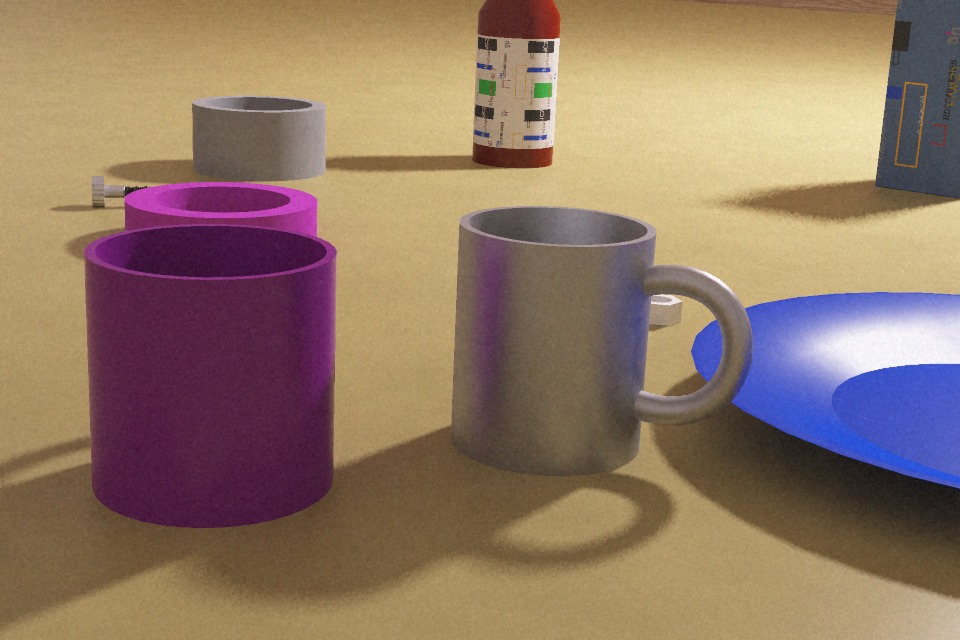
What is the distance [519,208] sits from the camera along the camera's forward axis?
493 millimetres

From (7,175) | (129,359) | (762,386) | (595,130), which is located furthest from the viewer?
(595,130)

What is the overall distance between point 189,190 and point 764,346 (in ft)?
1.232

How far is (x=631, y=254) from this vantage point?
44.4cm

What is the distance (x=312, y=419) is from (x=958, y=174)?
28.72 inches

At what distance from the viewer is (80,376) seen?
533 millimetres

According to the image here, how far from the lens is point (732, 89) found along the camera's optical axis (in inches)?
67.43

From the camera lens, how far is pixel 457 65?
186.3 centimetres

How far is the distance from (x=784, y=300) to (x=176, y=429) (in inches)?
12.31

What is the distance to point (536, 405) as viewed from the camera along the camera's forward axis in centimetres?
44.9

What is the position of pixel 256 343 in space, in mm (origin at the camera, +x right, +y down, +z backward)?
(-64, 7, -394)

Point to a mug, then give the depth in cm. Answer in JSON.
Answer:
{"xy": [211, 372], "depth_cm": 39.2}

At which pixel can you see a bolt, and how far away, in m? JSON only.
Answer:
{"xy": [108, 191], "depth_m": 0.842}

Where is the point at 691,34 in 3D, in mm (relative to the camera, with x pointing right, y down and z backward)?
(420, -567, -2724)

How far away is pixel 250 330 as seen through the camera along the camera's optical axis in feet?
1.287

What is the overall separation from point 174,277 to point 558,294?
123 millimetres

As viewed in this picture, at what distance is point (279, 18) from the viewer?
264.5cm

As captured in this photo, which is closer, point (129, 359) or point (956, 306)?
point (129, 359)

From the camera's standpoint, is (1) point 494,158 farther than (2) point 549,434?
Yes
